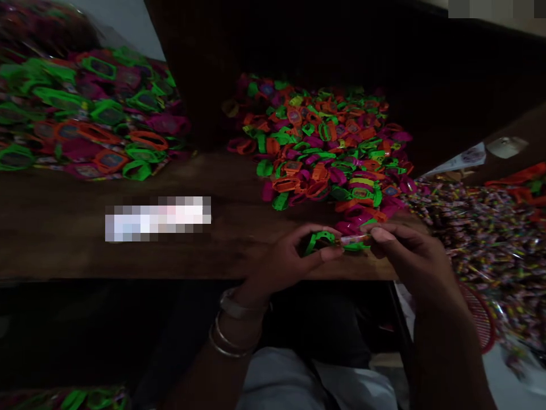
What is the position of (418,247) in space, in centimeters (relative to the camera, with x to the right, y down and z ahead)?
(15.7, 6.1, 17.3)

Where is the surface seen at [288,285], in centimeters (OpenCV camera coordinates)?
(1.9, 12.2, 20.2)

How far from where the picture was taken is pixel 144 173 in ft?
1.277

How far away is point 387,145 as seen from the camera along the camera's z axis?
45.7 centimetres

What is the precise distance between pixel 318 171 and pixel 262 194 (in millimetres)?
139

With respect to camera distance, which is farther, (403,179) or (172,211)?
(403,179)

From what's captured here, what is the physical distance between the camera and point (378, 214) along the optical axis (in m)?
0.379

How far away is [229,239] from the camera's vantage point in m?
0.338

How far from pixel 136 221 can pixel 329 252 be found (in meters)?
0.325

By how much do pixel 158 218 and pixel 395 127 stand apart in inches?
27.04

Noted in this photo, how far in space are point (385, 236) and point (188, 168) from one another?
1.348ft

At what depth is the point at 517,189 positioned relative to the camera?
405mm

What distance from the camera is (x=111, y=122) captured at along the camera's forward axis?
363 millimetres

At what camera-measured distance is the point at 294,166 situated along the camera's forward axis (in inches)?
15.12

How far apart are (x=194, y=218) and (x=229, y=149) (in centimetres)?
23.7

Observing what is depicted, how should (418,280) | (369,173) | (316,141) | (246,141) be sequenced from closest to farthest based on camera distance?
(418,280)
(369,173)
(246,141)
(316,141)

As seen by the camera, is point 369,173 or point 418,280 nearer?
point 418,280

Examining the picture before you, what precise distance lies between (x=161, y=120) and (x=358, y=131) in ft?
1.526

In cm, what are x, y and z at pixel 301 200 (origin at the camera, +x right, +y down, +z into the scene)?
(6.5, -1.4, 38.7)

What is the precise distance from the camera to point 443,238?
1.221ft

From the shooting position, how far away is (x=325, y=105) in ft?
1.646

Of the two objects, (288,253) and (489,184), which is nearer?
(288,253)

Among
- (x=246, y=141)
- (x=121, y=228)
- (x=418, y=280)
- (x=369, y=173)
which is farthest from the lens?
(x=246, y=141)
